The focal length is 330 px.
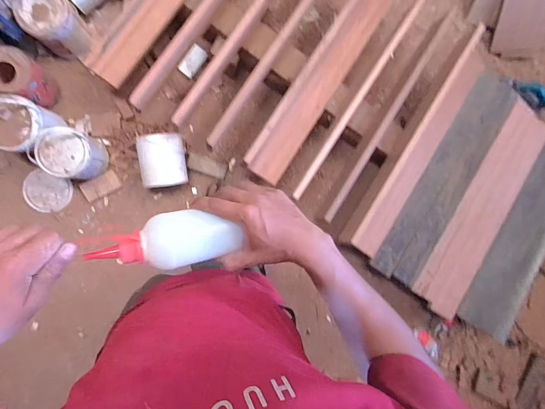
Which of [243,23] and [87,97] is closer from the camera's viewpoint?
[243,23]

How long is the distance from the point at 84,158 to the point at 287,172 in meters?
0.88

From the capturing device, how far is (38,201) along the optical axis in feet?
4.58

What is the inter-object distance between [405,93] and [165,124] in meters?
1.02

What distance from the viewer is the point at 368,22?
57.58 inches

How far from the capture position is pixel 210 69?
3.989 ft

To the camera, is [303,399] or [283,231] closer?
[303,399]

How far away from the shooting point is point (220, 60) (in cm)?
123.0

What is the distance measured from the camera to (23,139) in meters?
1.17

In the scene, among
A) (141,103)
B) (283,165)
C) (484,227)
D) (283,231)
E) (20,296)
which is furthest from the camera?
(484,227)

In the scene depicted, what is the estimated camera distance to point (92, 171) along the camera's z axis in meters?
1.30

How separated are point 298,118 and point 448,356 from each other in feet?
4.93

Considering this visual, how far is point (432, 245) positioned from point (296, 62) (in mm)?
1001

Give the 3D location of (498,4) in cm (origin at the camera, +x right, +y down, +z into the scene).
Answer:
(120.3, -106.4, 177.8)

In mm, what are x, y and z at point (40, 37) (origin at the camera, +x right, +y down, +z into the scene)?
(-905, -650, 1261)

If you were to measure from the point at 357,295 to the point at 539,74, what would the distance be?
2355 mm

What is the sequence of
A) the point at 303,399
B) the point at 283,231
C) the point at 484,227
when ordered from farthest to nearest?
the point at 484,227, the point at 283,231, the point at 303,399

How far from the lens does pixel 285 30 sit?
4.105 ft

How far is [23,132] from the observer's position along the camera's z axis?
1.17 metres

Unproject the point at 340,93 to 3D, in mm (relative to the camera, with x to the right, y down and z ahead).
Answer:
(289, -469, 1395)

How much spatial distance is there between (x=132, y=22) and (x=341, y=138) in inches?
38.94

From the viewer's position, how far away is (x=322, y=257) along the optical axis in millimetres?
403

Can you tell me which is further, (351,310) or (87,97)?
(87,97)
